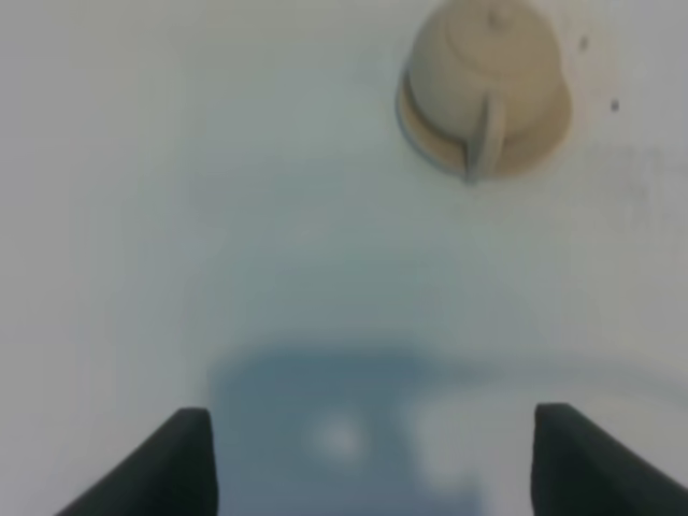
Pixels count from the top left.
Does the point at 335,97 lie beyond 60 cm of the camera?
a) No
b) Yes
a

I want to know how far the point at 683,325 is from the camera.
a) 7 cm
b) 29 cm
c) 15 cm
b

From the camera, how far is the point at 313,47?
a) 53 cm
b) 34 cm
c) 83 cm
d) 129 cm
b

